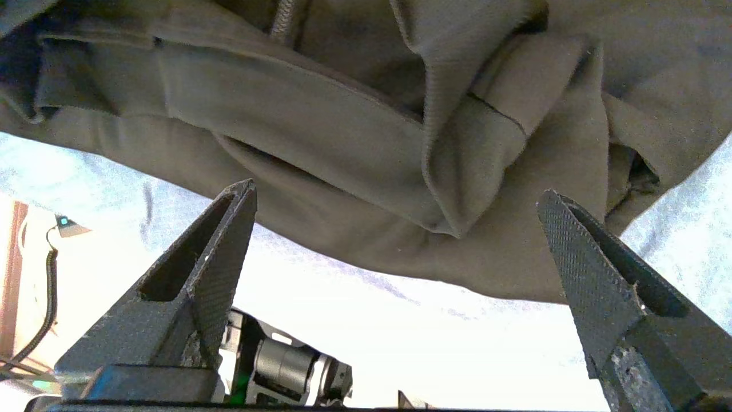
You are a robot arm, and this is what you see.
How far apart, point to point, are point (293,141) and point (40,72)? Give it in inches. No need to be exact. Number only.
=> 7
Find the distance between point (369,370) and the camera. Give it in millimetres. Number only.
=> 324
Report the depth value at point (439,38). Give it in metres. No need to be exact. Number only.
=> 0.16
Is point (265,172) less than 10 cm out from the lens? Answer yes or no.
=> No
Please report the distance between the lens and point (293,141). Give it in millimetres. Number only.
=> 204
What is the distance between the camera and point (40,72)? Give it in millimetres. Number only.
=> 234
